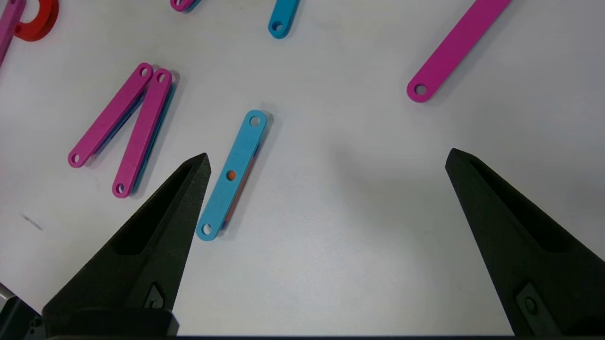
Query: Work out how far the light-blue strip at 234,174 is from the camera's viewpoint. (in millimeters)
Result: The camera is 265 mm from the light-blue strip at 234,174.
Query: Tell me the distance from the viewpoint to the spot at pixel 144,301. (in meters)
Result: Its depth is about 0.07 m.
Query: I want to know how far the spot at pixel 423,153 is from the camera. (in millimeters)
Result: Looks like 235 mm.
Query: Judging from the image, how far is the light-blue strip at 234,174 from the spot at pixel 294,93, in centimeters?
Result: About 9 cm apart.
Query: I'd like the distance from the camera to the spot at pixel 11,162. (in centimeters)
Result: 34 cm or so.
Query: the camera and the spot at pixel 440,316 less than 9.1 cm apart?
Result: No.
